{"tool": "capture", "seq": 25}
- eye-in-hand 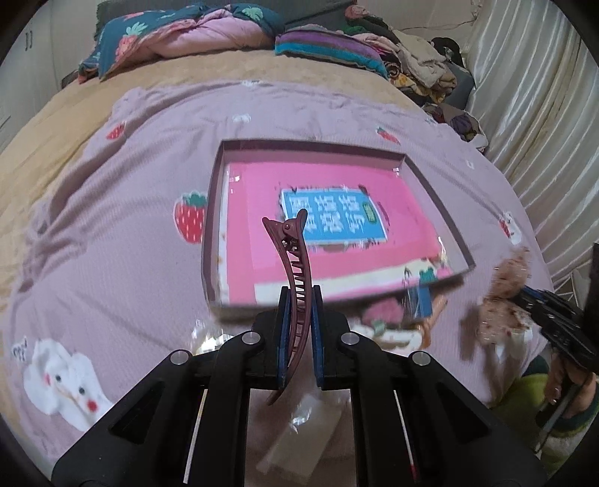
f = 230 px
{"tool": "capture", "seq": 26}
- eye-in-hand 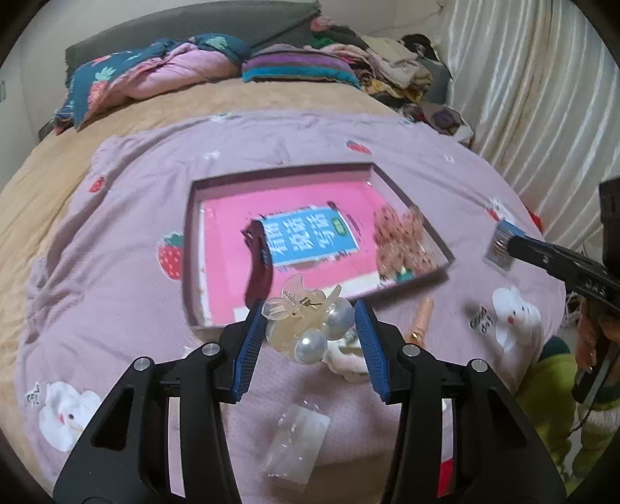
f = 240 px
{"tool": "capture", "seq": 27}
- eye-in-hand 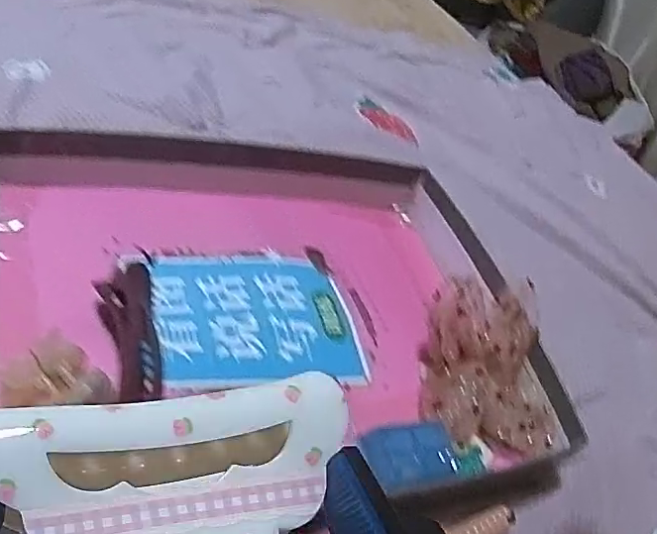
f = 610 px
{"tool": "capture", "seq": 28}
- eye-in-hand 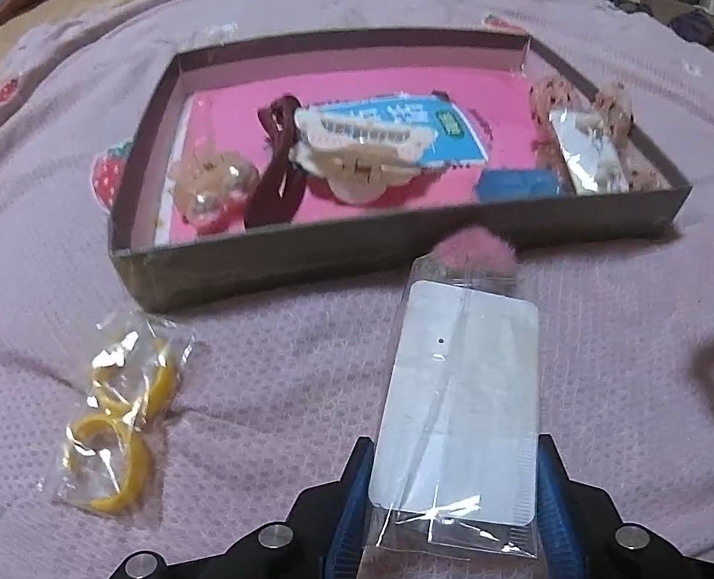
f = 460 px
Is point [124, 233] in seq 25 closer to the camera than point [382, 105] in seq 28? Yes
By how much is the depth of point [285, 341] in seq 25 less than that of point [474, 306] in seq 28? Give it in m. 0.049 metres
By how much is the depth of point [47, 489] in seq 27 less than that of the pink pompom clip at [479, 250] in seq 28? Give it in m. 0.089 metres
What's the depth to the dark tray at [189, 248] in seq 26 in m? Around 0.246 metres
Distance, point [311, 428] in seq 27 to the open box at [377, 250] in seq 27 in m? Around 0.284 metres
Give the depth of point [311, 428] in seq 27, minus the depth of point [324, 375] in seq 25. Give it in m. 0.062 metres
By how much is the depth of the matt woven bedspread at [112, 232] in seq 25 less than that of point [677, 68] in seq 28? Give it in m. 0.235 metres
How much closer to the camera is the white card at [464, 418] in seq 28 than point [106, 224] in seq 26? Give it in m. 0.154 metres
